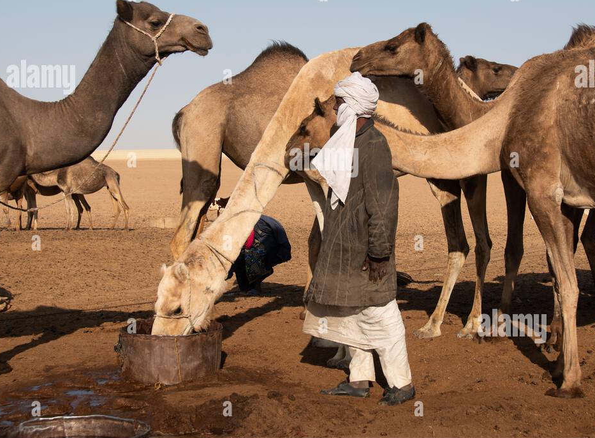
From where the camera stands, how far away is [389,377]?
6.06m

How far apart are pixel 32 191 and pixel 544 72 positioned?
21.7 m

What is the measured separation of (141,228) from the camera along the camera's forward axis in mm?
23372

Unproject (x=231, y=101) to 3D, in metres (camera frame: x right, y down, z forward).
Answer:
(-0.84, -1.51, 9.92)

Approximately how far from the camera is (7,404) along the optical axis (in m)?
6.31

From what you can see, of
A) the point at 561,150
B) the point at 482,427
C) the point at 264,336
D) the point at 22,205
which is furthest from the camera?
the point at 22,205

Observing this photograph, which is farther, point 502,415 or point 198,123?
point 198,123

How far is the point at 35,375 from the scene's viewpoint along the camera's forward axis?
7.22 meters

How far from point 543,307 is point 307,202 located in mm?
26282

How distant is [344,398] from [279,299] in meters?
5.06

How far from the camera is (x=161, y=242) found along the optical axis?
60.4ft

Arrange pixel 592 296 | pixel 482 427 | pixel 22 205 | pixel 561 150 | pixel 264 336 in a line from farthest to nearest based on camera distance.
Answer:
pixel 22 205 → pixel 592 296 → pixel 264 336 → pixel 561 150 → pixel 482 427

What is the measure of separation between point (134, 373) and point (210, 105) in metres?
4.29

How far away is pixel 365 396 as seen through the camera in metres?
6.27

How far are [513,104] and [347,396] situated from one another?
2.94m

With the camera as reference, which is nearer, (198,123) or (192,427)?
(192,427)

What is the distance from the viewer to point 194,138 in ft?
32.5

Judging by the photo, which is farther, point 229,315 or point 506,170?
point 229,315

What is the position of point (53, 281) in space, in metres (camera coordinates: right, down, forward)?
(-4.12, 1.05, 13.30)

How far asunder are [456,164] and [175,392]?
10.3 feet

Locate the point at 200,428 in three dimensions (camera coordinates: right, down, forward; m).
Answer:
(-0.68, 1.47, 5.52)

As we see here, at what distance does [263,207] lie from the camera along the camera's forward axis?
277 inches

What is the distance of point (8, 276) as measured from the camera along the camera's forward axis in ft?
44.5
